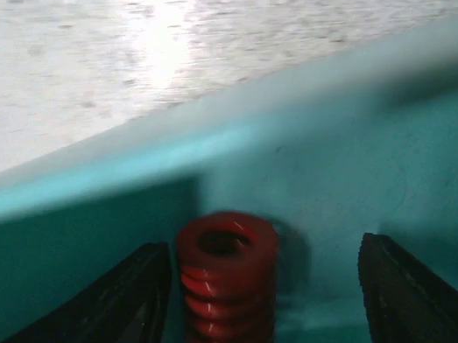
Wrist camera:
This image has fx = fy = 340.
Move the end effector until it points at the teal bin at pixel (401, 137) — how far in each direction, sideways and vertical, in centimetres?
Right 4 centimetres and up 3 centimetres.
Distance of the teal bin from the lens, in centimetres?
9 centimetres.
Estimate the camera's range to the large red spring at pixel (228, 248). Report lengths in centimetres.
10 centimetres.
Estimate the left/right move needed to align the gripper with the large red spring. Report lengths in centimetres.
Left 1 centimetre.
